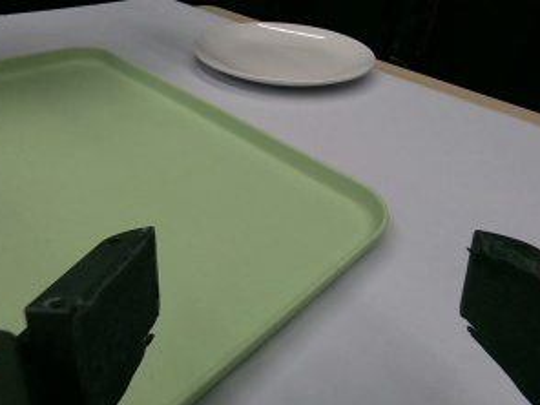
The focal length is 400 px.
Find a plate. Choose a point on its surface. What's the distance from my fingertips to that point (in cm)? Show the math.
Where the fingertips would meet: pixel (302, 241), depth ≈ 11.2 cm
Plate: pixel (283, 53), depth ≈ 47.0 cm
Ahead = object depth - fingertip depth = 47.0 - 11.2 = 35.8 cm
Right of the fingertips ≈ 0.6 cm
Down from the fingertips ≈ -20.2 cm
Distance = √(ahead² + right² + down²) = √(35.8² + 0.6² + (-20.2)²) = 41.1 cm
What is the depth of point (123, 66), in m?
0.388
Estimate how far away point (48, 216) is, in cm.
23.2
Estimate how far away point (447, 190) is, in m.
0.284
